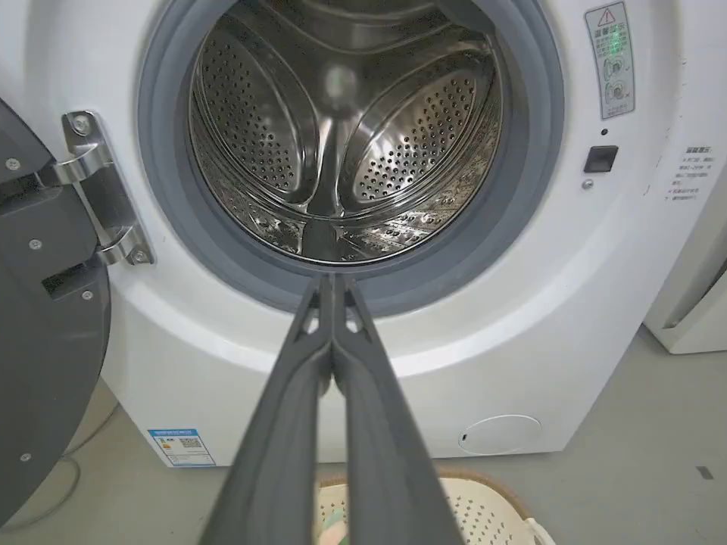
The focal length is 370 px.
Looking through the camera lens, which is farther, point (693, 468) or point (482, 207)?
point (693, 468)

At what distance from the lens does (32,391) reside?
0.918ft

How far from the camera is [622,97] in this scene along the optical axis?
0.284 metres

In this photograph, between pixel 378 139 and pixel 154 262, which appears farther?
pixel 378 139

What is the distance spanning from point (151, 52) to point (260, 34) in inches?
14.35

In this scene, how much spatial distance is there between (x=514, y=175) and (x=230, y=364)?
13.74 inches

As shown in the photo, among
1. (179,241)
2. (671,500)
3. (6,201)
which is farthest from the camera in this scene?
(671,500)

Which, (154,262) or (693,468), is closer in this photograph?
(154,262)

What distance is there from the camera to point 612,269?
0.359m

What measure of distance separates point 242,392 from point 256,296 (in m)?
0.140

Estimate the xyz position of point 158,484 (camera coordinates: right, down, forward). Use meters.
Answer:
(-0.324, 0.336, 0.565)

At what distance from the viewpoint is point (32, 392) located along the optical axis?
280 millimetres

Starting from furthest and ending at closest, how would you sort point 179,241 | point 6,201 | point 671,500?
point 671,500
point 179,241
point 6,201

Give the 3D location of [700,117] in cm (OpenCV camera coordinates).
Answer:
(24.9, -11.5, 27.6)

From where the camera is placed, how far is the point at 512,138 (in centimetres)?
33.2

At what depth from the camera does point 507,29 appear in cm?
25.0

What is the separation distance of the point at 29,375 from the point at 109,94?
0.229m

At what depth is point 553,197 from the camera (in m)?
0.334

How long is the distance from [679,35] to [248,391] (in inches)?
19.82

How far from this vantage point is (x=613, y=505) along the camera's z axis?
543 mm

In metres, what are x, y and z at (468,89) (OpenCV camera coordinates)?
(0.179, -0.315, 0.641)

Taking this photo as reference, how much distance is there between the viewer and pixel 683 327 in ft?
2.309

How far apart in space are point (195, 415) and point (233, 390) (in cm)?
7.9
